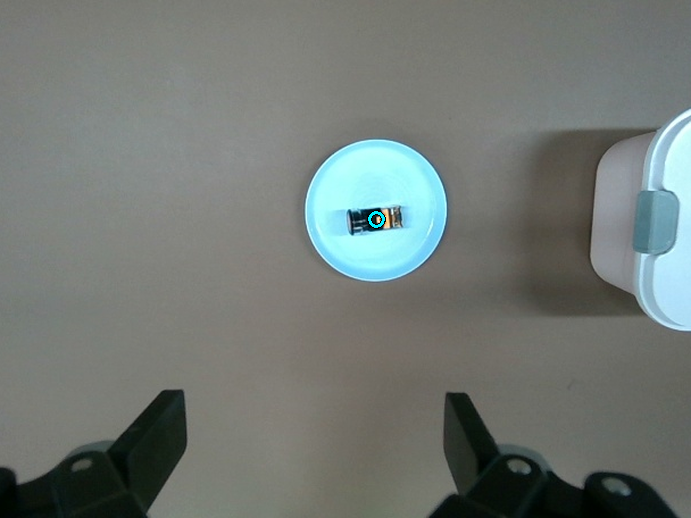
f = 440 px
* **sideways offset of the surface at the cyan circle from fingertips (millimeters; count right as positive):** 53
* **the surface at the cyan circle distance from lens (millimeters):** 558
